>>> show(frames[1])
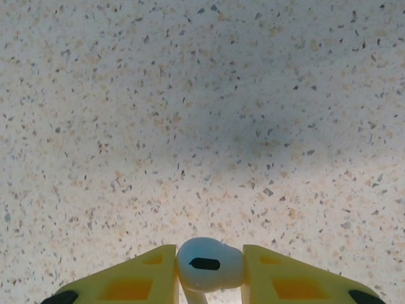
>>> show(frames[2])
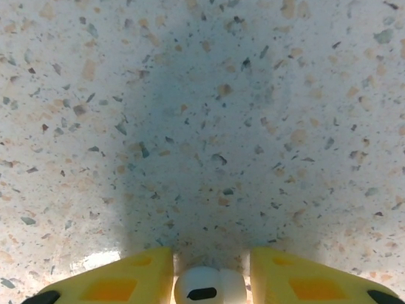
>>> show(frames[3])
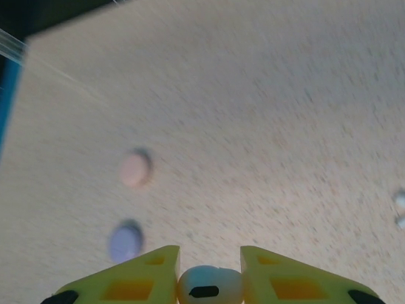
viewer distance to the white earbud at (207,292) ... 3.2 inches
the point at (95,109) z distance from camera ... 19.5 inches
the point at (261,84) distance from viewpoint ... 14.4 inches
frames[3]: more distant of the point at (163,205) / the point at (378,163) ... the point at (163,205)
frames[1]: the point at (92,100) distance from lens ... 6.3 inches
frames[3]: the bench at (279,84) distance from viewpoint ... 14.0 inches
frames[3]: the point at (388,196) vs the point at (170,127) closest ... the point at (388,196)
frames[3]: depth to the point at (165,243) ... 14.3 inches
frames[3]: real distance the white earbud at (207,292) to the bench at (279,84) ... 12.4 inches
